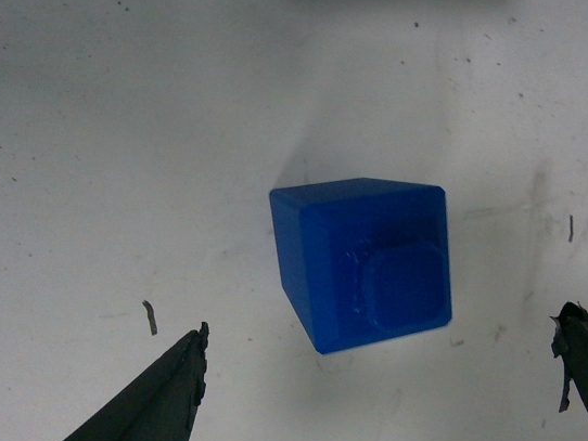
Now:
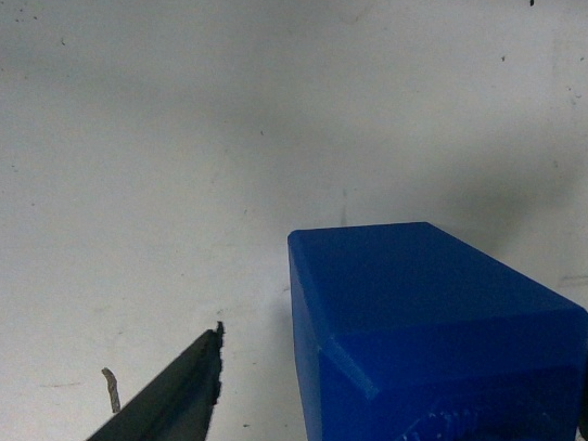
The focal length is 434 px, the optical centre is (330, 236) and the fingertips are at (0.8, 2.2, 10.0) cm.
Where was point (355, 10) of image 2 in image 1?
[300, 37]
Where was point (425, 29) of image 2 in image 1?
[348, 47]
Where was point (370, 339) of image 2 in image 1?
[325, 205]
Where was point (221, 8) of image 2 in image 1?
[212, 42]
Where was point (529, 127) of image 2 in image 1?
[427, 107]
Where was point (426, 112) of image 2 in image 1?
[355, 102]
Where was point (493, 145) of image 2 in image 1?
[403, 121]
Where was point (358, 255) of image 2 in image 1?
[318, 190]
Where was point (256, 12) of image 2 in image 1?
[235, 43]
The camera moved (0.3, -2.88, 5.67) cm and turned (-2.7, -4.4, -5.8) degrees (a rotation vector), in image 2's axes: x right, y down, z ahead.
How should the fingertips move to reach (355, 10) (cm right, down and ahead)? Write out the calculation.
In image 1: (300, 37)
Lens distortion: small
Without the rotation = (300, 37) rotated by (2.7, 4.4, 5.8) degrees = (355, 11)
Disparity in y = 11 - 10 = 1 px, too small to triangulate
Estimated depth: about 11.9 cm
Right of the camera = (x - centre x) * depth / focal length = (355 - 330) * 11.9 / 434 = 0.7 cm
Down from the camera = (y - centre y) * depth / focal length = (10 - 236) * 11.9 / 434 = -6.2 cm
Offset = (right, down, depth) - fingertips = (0.7, -6.2, 11.9) - (0.8, 2.2, 10.0) = (-0.1, -8.4, 1.9) cm
Between the fingers? no
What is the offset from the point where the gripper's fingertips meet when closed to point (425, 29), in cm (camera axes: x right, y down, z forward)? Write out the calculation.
In image 1: (348, 47)
Lens distortion: small
Without the rotation = (348, 47) rotated by (2.7, 4.4, 5.8) degrees = (403, 25)
Disparity in x = 403 - 425 = -22 px
Pixels from centre = 403 - 330 = 73 px
Depth = (focal length * move right - pixels from centre * move ahead) / disparity = (434 * 0.3 - 73 * 5.67) / (-22) = (130.2 - 413.91) / (-22) = -283.71 / (-22) = 12.9 cm
Right of the camera = (x - centre x) * depth / focal length = (425 - 330) * 12.9 / 434 = 2.8 cm
Down from the camera = (y - centre y) * depth / focal length = (29 - 236) * 12.9 / 434 = -6.2 cm
Offset = (right, down, depth) - fingertips = (2.8, -6.2, 12.9) - (0.8, 2.2, 10.0) = (2.0, -8.4, 2.9) cm
Between the fingers? no
